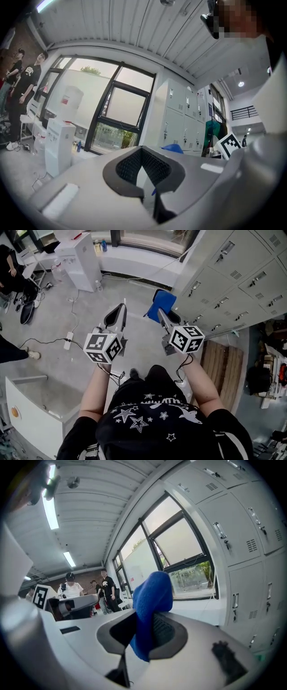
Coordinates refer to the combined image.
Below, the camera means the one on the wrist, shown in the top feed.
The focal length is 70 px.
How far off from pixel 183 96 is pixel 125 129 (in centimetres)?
114.0

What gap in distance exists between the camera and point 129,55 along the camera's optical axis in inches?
51.68

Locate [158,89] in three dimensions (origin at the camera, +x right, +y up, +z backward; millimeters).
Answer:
(283, 440, -1159)

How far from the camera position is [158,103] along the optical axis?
95.2cm

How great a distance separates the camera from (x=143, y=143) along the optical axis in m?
1.047

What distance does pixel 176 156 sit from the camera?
2.72 inches

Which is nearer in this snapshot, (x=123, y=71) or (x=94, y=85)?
(x=94, y=85)

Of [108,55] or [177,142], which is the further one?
[108,55]

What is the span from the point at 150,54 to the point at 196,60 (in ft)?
3.991

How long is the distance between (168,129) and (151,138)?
0.240m

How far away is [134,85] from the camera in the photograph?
1576mm

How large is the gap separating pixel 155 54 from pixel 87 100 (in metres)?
1.971

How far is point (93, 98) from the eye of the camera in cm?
124.8

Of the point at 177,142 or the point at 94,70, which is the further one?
the point at 94,70

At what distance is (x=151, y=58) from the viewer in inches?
54.95

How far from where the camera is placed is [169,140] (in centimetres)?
68.4

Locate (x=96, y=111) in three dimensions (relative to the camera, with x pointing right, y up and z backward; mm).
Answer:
(-873, 55, -1127)

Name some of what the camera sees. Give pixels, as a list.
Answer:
- window (123, 107)
